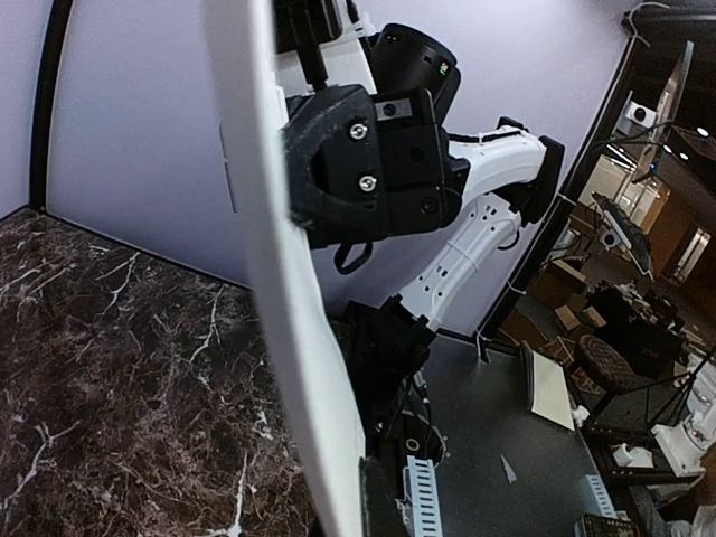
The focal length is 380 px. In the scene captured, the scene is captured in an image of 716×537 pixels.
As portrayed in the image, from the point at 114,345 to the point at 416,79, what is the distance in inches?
18.59

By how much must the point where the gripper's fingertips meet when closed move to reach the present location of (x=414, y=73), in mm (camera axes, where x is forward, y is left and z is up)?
(123, -38, 176)

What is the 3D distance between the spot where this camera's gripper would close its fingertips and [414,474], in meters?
0.421

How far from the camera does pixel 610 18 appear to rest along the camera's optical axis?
46.8 cm

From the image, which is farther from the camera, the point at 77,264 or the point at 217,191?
the point at 217,191

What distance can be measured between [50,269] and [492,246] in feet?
2.190

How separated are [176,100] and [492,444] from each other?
2.548 ft

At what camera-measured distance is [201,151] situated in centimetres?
61.8

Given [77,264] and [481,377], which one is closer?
[77,264]

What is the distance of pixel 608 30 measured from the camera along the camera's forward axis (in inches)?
18.93

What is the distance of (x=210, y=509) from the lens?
320mm

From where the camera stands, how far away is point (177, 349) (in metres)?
0.486

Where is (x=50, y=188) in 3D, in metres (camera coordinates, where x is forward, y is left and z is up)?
(0.648, 0.647, 0.177)

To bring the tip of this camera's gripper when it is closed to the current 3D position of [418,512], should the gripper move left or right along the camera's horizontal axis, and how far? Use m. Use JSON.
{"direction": "right", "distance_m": 0.082}

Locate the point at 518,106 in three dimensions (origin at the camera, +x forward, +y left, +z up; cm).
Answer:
(56.7, -28.7, 27.6)

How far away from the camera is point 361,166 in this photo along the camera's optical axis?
0.458 ft

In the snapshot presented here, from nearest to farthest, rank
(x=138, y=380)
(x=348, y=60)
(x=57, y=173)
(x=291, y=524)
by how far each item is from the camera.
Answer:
(x=348, y=60) < (x=291, y=524) < (x=138, y=380) < (x=57, y=173)

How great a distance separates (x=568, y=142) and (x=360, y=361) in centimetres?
53.0

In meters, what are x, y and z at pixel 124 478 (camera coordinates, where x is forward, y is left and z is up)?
(0.306, 0.228, -0.212)

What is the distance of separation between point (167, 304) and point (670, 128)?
30.94 inches

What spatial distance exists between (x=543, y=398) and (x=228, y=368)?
1.958 feet

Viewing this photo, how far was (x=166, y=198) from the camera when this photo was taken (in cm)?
65.9

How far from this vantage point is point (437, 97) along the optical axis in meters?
0.237

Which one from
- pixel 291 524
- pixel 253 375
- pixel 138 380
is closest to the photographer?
pixel 291 524

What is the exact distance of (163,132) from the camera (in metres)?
0.600

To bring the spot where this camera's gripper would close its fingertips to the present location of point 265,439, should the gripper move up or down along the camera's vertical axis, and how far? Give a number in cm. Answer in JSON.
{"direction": "down", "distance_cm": 14.8}
